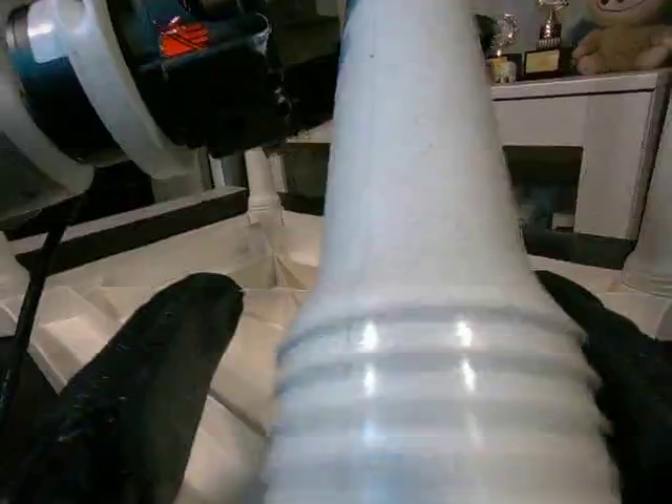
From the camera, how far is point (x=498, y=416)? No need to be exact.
approx. 5 centimeters
